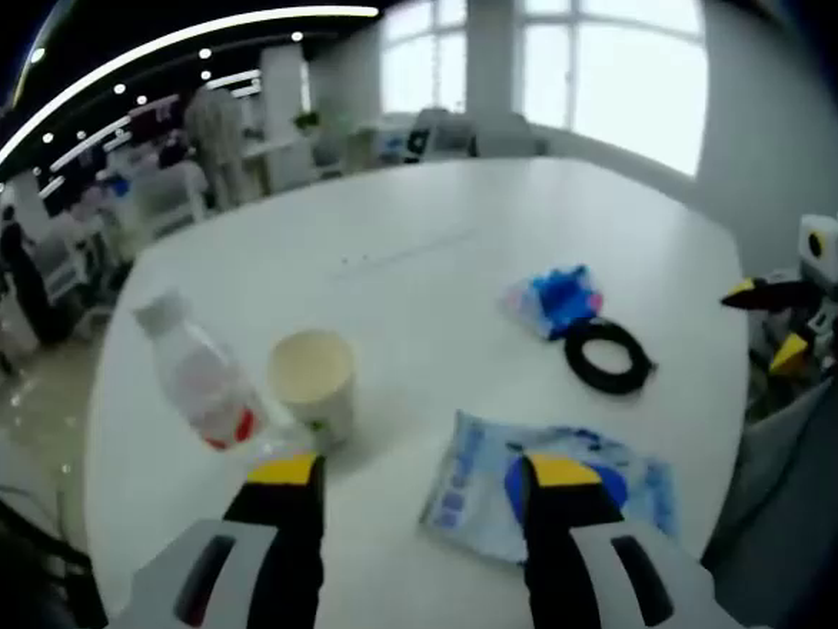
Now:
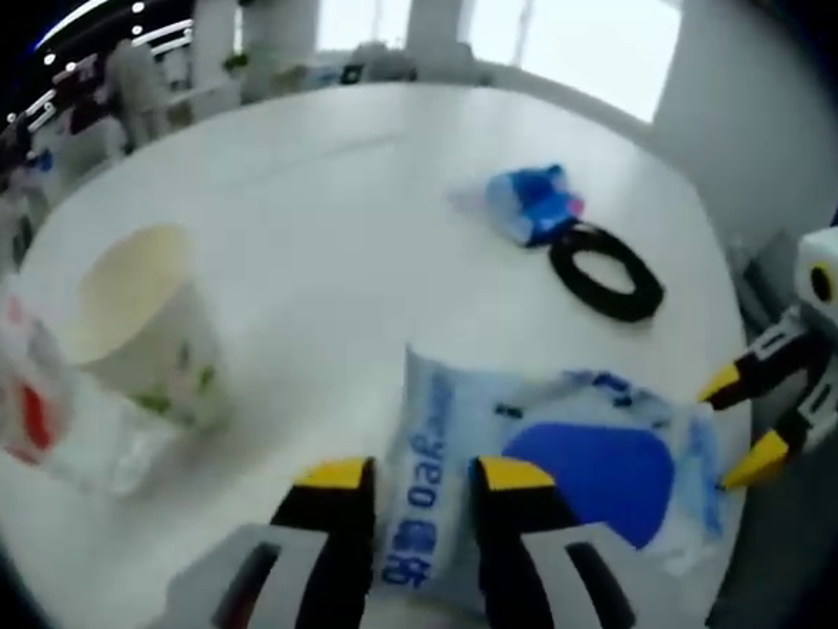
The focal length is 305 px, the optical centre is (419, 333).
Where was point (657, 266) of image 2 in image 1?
[661, 345]
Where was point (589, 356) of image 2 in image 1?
[577, 418]
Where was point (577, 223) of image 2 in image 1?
[592, 318]
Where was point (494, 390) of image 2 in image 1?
[507, 435]
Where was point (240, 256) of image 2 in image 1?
[351, 338]
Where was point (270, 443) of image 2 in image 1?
[376, 454]
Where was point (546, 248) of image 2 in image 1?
[563, 340]
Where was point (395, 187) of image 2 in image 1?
[458, 290]
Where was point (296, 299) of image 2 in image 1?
[393, 373]
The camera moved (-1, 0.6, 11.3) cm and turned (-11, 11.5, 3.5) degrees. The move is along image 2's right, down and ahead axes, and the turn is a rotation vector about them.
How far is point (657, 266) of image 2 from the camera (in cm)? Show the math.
In image 1: (661, 345)
Lens distortion: too large to triangulate
Depth ≈ 26.1 cm
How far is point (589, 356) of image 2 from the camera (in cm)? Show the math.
In image 1: (577, 418)
Lens distortion: too large to triangulate
Depth ≈ 16.9 cm
